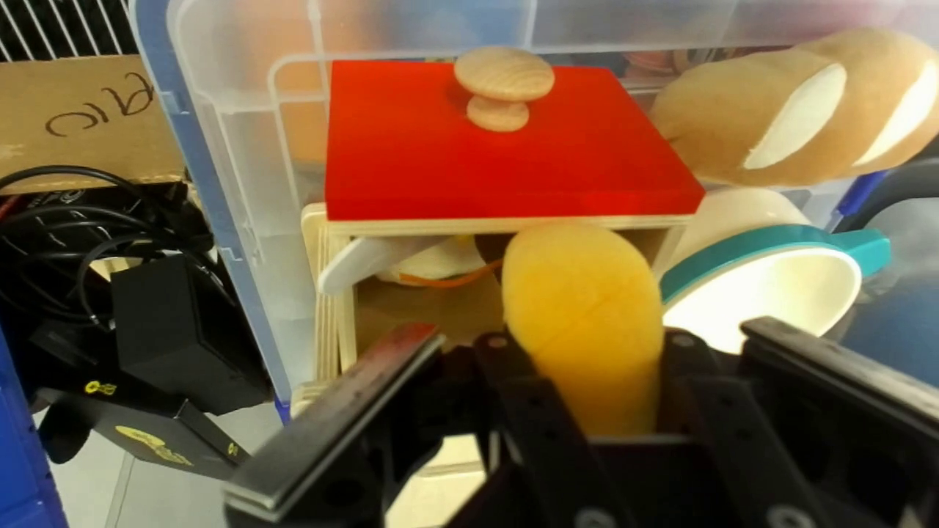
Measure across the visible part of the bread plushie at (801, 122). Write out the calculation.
Actual span ≈ 5.6 cm
Edge pixels: (786, 50), (815, 183)
Apparent span = sqrt((815 - 786)^2 + (183 - 50)^2) = 136 px
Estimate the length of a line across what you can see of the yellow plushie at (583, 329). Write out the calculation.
Actual span ≈ 3.7 cm
Edge pixels: (511, 332), (662, 326)
Apparent span = sqrt((662 - 511)^2 + (332 - 326)^2) = 151 px
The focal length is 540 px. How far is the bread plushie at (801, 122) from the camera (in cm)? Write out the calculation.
Depth = focal length * actual span / apparent span = 540 * 5.6 / 136 = 22.2 cm
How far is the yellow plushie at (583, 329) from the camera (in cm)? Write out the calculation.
Depth = focal length * actual span / apparent span = 540 * 3.7 / 151 = 13.2 cm
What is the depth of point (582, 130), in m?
0.187
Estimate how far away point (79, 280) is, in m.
0.390
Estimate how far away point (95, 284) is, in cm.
44.0
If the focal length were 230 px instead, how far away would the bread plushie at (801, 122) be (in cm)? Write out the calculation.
Depth = focal length * actual span / apparent span = 230 * 5.6 / 136 = 9.5 cm
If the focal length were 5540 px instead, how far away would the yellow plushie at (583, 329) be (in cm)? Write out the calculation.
Depth = focal length * actual span / apparent span = 5540 * 3.7 / 151 = 135.7 cm
